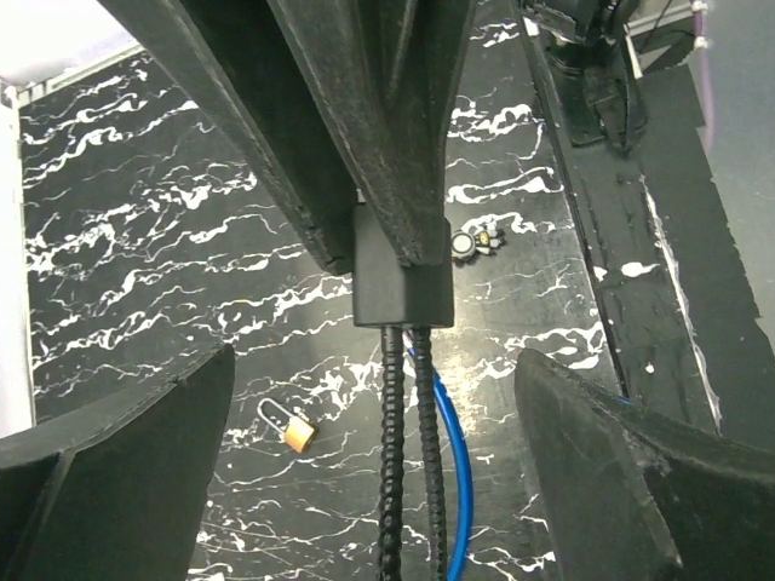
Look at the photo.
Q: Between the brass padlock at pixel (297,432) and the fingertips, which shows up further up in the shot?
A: the fingertips
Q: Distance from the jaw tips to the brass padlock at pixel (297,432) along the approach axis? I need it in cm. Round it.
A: about 16cm
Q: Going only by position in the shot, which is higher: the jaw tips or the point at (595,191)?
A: the point at (595,191)
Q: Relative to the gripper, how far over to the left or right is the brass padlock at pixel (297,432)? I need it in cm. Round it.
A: 8cm left
